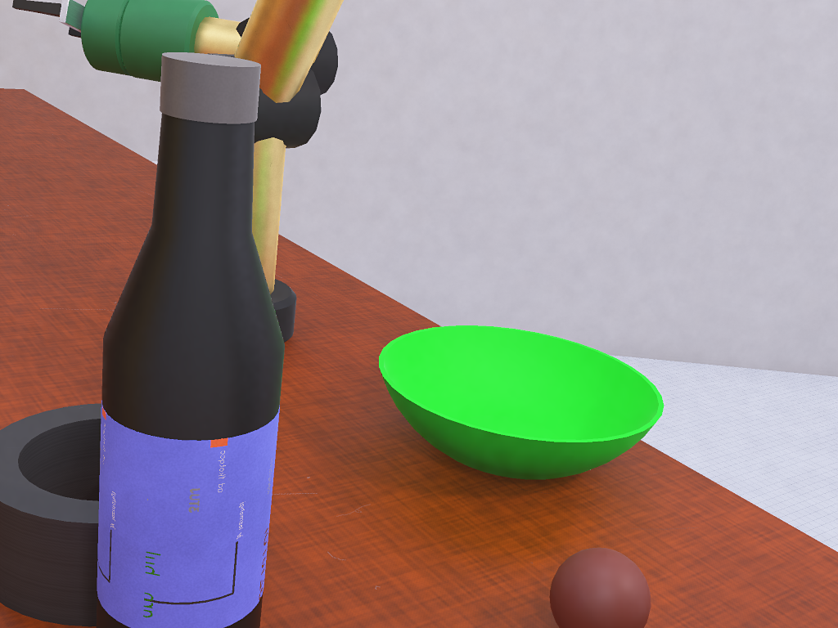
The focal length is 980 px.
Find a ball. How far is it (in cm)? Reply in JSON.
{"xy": [600, 591], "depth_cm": 40.4}
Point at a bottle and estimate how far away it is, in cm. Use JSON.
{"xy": [191, 375], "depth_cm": 30.6}
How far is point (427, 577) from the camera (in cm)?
45.9
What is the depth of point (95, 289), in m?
0.771
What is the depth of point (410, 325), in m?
0.784
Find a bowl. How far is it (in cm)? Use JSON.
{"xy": [518, 399], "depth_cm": 64.6}
